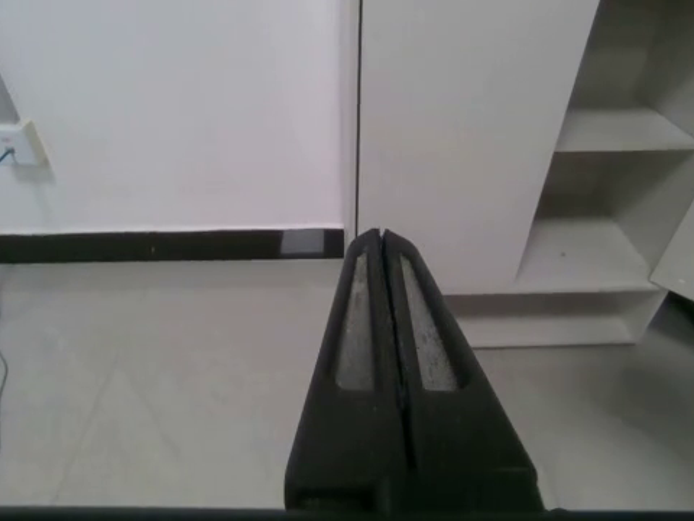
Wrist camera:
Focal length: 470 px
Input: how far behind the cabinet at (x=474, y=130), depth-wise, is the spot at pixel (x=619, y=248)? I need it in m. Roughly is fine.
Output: About 0.21m.
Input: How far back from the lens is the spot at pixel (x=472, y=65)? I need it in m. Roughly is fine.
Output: About 0.47m.
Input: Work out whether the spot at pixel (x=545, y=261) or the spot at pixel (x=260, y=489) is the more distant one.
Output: The spot at pixel (x=545, y=261).
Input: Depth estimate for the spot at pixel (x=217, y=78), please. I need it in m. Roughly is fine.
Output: About 0.69m.
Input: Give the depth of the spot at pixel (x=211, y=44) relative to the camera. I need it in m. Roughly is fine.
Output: About 0.66m.
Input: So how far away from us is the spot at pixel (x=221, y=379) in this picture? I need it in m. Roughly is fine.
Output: About 0.69m.
